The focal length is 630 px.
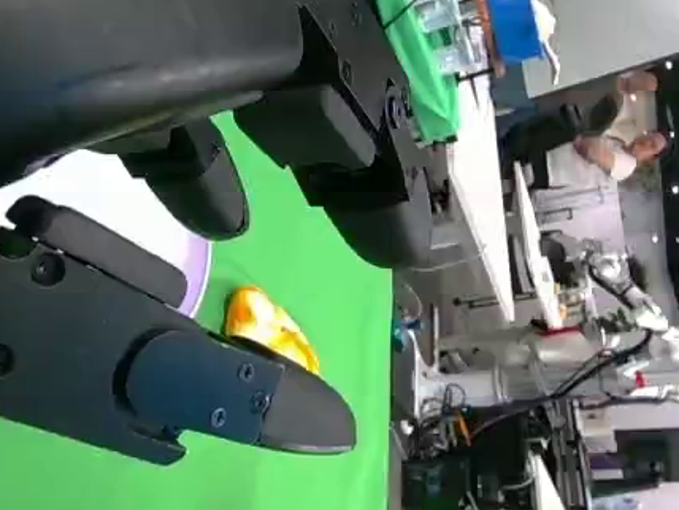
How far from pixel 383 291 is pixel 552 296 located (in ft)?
7.783

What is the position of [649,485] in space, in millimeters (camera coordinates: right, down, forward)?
(1547, 1154, 3178)

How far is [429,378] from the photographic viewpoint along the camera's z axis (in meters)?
2.980

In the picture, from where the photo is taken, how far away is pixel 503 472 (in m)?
2.921

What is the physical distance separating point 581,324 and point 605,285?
0.602 m

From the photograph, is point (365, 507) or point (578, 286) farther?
point (578, 286)

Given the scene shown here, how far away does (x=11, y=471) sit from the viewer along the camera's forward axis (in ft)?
0.946

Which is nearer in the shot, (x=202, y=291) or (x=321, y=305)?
(x=202, y=291)

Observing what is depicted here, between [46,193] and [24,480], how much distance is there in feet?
0.496

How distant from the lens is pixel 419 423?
2.951 meters

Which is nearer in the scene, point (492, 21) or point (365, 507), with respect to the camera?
point (365, 507)

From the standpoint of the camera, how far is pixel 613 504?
3.256 m

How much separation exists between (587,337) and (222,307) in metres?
2.638

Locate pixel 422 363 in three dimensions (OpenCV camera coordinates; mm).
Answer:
(408, 534, 3119)

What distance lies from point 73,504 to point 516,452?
9.629 ft

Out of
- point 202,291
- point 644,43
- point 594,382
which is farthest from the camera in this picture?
point 594,382

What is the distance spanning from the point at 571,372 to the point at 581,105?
1.354m

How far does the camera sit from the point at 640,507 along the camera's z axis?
324.3cm

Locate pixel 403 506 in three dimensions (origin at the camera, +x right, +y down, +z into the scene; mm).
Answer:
(284, 1119, 2805)

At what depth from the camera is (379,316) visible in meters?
0.811

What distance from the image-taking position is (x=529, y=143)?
3209 millimetres

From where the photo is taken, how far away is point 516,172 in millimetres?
2906

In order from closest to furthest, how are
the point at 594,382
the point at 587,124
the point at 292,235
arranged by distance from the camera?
the point at 292,235
the point at 594,382
the point at 587,124
